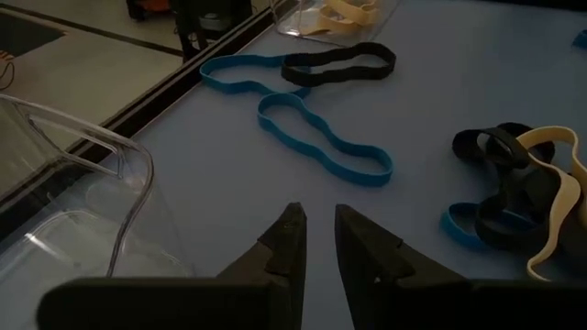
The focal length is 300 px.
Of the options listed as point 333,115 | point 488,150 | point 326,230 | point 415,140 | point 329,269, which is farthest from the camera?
point 333,115

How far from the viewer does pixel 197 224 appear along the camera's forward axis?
23.3 cm

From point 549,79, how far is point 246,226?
376 mm

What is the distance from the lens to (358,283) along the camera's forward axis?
3.14 inches

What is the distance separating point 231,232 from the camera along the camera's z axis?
0.746 ft

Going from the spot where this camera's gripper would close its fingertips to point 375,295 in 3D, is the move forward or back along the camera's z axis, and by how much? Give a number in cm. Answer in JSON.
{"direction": "back", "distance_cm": 4.2}

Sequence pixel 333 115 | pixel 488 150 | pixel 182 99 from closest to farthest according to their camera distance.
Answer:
pixel 488 150
pixel 333 115
pixel 182 99

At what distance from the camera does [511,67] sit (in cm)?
35.7

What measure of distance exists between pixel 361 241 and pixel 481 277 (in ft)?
0.561

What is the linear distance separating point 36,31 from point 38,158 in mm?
3176

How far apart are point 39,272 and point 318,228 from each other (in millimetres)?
204

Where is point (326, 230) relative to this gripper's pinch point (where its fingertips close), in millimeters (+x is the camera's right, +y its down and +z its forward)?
(13, 29, 115)

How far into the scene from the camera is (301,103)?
31.2 centimetres

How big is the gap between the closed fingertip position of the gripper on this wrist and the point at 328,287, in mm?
107

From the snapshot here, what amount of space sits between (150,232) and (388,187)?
19.4 centimetres

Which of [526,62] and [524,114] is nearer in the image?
[524,114]

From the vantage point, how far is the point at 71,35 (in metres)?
2.422

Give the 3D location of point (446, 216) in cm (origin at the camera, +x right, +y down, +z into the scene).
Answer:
(11.1, 3.6, 21.8)

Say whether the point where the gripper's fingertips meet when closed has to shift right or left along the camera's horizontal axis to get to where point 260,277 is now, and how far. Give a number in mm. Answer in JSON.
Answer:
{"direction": "left", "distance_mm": 17}

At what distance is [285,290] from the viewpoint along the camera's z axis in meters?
0.050

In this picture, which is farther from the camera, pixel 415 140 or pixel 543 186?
pixel 415 140

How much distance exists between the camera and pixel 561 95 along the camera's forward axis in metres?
0.317

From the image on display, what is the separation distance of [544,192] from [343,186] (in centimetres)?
14.1

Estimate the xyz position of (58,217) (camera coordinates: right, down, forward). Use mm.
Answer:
(-195, 41, 242)

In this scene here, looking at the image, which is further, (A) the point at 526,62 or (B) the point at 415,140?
(A) the point at 526,62

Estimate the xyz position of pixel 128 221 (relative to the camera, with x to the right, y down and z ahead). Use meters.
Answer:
(-0.133, 0.043, 0.235)

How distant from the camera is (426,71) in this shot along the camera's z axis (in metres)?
0.358
